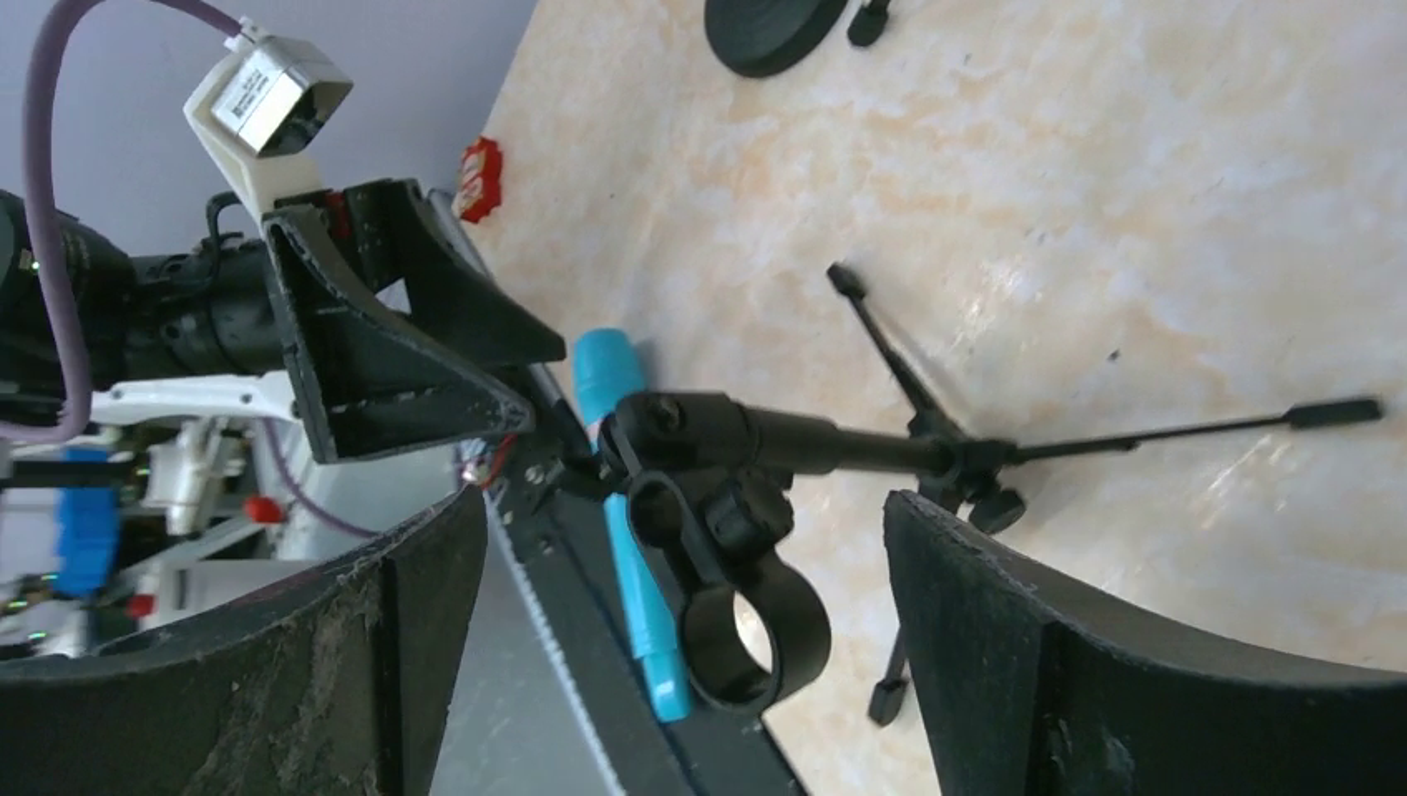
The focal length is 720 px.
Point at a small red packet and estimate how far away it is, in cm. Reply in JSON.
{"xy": [481, 166], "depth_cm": 64.4}
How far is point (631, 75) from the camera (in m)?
0.52
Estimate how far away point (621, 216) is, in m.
0.51
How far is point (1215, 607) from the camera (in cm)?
24.1
